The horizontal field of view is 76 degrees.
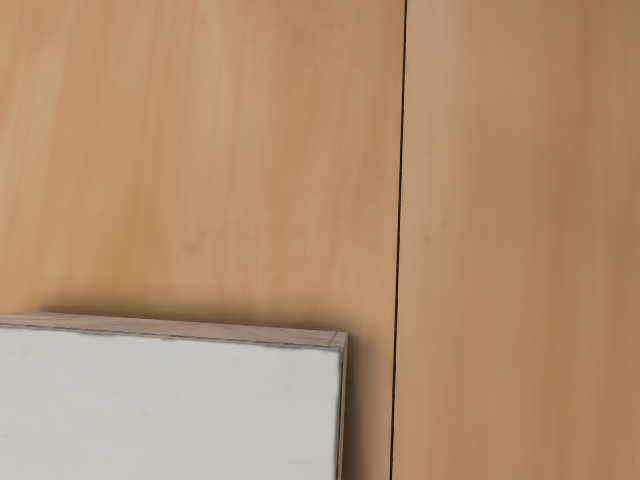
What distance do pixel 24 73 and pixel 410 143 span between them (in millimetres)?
491

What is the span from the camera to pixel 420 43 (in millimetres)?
475

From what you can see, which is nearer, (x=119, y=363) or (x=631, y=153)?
(x=119, y=363)

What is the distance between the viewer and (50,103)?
508 millimetres

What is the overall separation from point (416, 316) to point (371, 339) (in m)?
0.05

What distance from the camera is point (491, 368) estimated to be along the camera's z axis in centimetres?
41.8

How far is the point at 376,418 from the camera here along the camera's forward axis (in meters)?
0.42

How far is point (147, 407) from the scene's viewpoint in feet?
0.96

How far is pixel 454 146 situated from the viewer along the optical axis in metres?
0.45

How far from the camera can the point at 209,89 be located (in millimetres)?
491

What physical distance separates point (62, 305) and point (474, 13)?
0.58 m

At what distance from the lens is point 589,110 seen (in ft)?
1.46

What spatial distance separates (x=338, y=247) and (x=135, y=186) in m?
0.25

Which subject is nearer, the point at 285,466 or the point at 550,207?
the point at 285,466

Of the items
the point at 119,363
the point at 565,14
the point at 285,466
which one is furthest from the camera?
the point at 565,14

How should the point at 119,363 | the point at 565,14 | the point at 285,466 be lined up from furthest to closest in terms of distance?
the point at 565,14 → the point at 119,363 → the point at 285,466

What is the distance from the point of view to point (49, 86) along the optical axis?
51.2 cm

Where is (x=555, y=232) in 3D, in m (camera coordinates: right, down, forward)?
(0.249, -0.008, 0.431)

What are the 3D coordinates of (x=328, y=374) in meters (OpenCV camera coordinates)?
(0.006, 0.094, 0.286)

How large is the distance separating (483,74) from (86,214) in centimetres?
48.8

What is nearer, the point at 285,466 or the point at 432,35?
the point at 285,466

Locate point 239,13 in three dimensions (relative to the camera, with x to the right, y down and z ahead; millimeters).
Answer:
(-99, -279, 502)

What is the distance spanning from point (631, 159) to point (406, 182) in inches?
9.36
